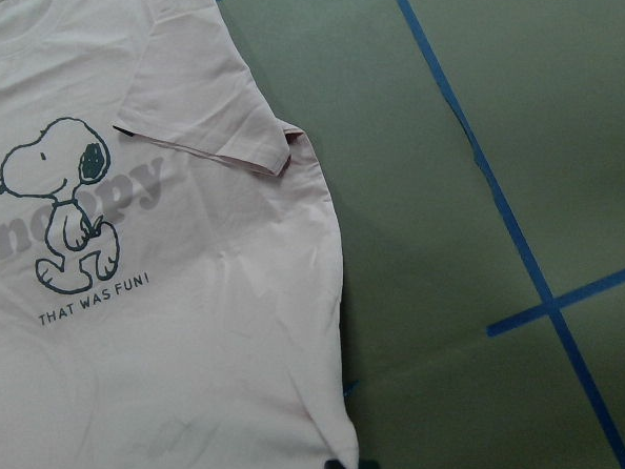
1. Report the depth value at the surface at (x=18, y=342). In centimetres, please.
Its depth is about 45.4 cm.
2. Report the depth value at the surface at (x=331, y=29). In centimetres, please.
Its depth is about 46.9 cm.
3. Report the depth value at the surface at (x=483, y=380). In centimetres, please.
Its depth is about 41.3 cm.
4. Report the depth value at the surface at (x=436, y=390). In centimetres, please.
Its depth is about 41.5 cm.
